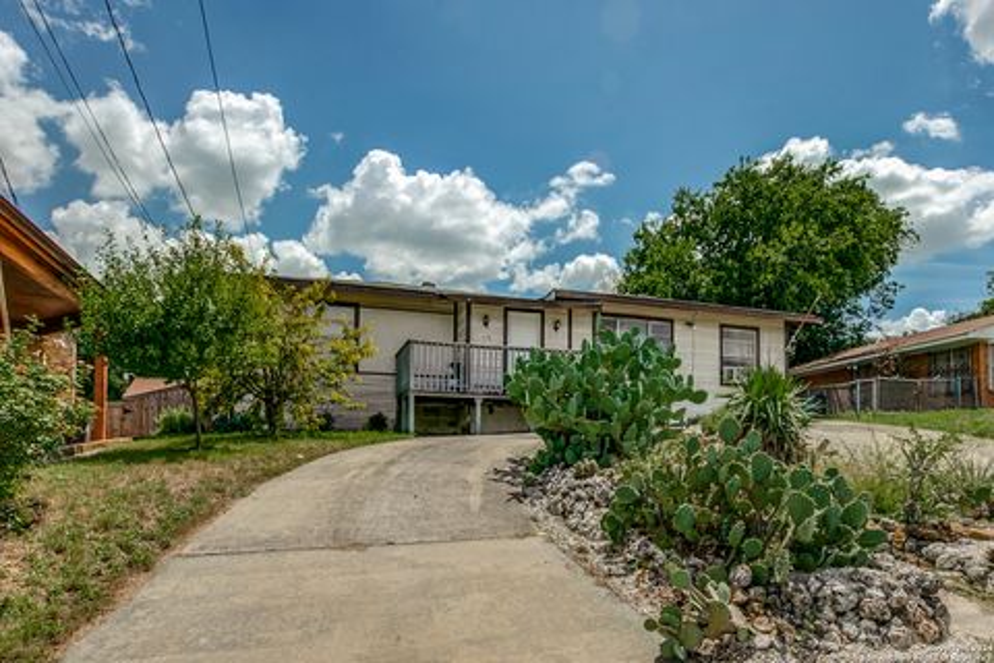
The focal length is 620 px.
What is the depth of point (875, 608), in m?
3.877
